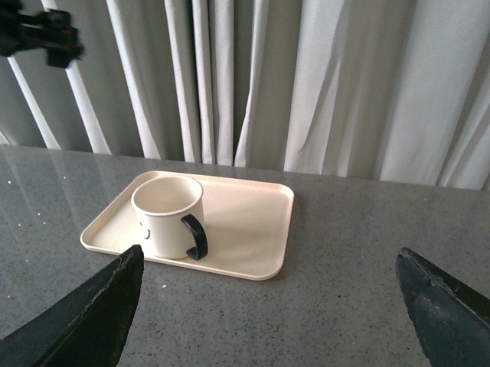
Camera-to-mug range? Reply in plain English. Roughly 46.6 centimeters from the viewpoint.
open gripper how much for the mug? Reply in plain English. I'd say 8.2 centimeters.
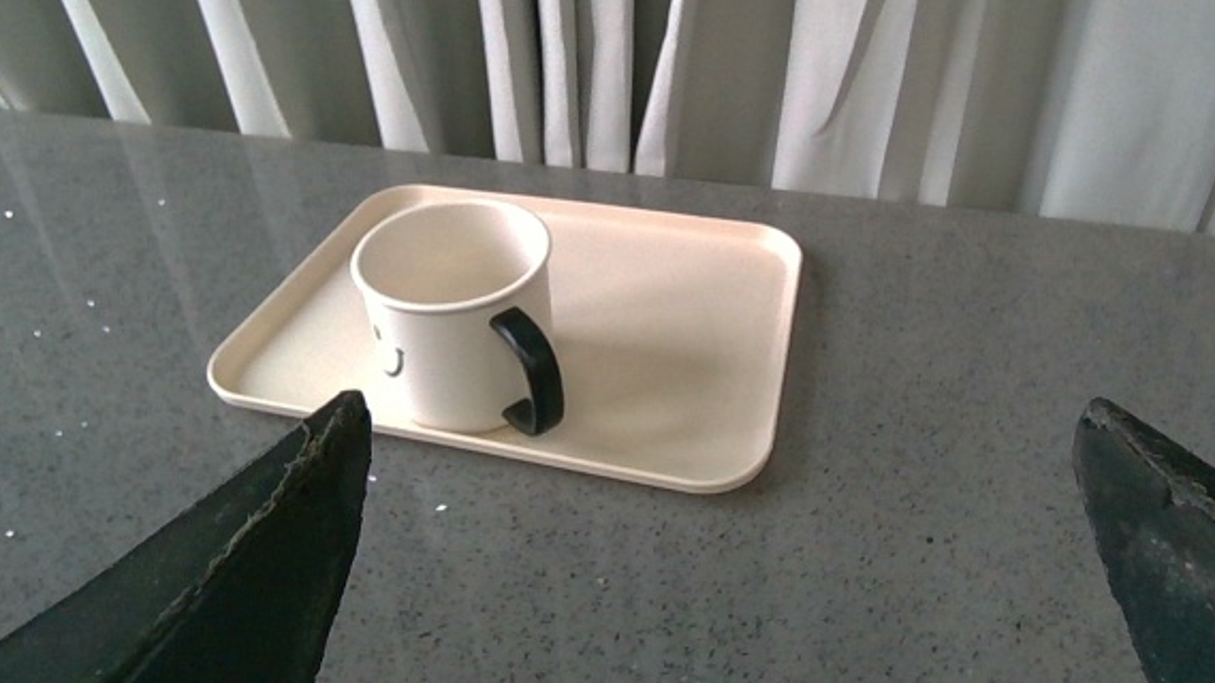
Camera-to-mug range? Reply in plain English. Roughly 46.8 centimeters from the viewpoint.
